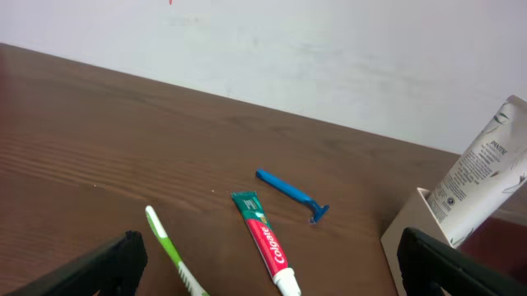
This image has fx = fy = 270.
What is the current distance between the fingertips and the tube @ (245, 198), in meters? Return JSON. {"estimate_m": 0.242}
